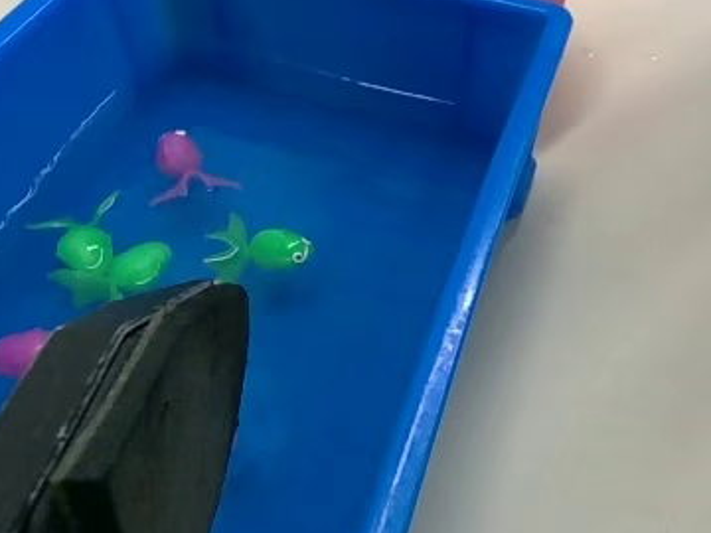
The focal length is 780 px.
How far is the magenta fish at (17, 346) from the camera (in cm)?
24.0
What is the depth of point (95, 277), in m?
0.259
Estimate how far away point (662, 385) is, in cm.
29.3
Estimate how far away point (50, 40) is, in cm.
27.4
